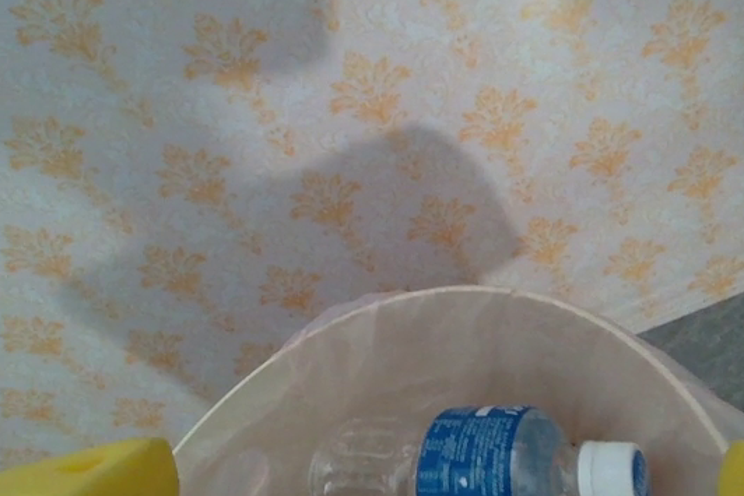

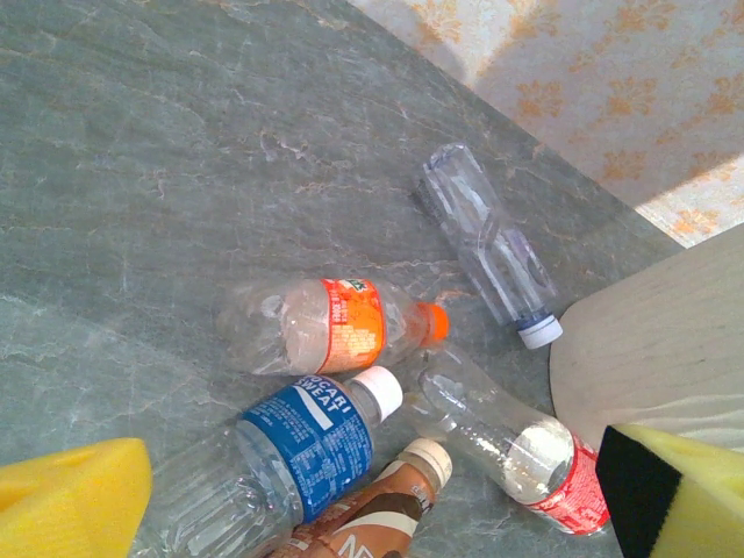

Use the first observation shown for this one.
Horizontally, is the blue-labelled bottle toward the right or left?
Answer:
Right.
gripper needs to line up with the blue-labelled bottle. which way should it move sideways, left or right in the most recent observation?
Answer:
Left.
